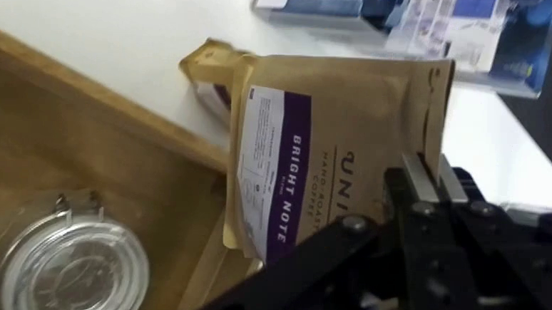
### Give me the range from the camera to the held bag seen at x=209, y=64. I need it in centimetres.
Approximately 45 centimetres

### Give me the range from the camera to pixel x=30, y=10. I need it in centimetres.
Approximately 42 centimetres

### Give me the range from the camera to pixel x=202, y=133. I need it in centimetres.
Approximately 53 centimetres

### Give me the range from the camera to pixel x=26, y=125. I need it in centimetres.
Approximately 42 centimetres

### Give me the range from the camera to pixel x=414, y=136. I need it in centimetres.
Approximately 16 centimetres

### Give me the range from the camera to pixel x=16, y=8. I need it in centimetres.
Approximately 41 centimetres

